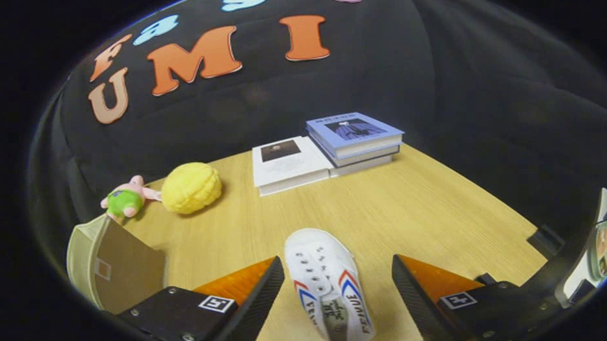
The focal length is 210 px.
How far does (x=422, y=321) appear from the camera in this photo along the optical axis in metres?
0.063

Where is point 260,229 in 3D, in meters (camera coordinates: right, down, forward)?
(-0.078, 0.116, 0.353)

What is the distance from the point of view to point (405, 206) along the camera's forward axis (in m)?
0.322

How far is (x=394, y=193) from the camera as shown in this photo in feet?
1.188

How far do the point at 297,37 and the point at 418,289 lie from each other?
0.853 metres

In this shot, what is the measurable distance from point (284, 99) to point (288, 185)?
0.466m

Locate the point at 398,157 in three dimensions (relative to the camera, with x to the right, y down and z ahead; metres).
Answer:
(0.226, -0.039, 0.473)

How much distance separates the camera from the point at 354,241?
0.285 m

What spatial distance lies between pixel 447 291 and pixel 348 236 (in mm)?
233

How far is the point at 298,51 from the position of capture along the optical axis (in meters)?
0.674

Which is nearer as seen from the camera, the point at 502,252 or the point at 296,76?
the point at 502,252

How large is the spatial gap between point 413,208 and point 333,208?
0.137 metres

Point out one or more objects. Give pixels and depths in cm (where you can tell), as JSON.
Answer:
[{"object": "white canvas shoe", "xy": [330, 286], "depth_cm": 18.1}, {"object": "dark clamp", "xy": [546, 241]}, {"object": "wooden table", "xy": [409, 212], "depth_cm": 30.7}, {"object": "yellow knobbly plush ball", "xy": [192, 188], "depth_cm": 40.0}, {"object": "beige storage box", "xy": [110, 263]}]

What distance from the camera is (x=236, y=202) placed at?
0.447m

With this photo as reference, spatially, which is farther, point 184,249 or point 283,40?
point 283,40

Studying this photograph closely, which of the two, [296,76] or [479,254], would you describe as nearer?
[479,254]

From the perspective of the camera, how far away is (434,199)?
31.5 cm

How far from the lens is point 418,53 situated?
2.352 ft
